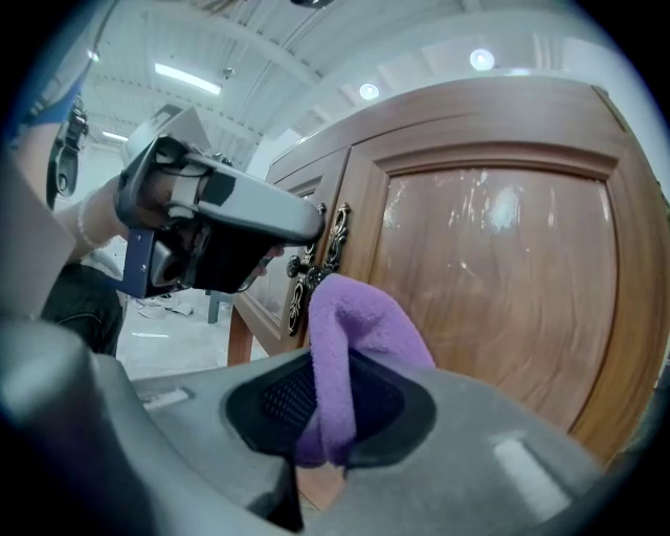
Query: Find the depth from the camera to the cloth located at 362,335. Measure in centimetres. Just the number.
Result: 9.2
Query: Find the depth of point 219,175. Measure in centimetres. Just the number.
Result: 7.2
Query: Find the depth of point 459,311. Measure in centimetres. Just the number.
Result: 8.0
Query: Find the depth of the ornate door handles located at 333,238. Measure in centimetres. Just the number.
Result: 14.6
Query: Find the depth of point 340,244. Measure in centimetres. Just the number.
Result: 14.1
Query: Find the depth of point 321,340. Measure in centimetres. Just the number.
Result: 8.0
